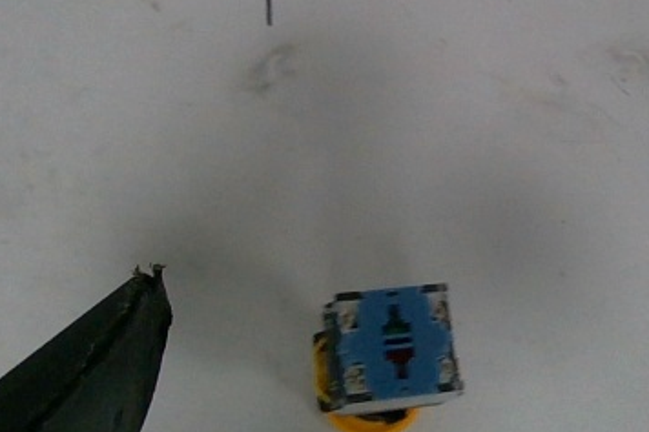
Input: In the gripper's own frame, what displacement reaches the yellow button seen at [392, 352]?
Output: 0.008 m to the left, 0.079 m down, 0.060 m forward
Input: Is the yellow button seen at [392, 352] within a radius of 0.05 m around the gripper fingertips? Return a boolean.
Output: false
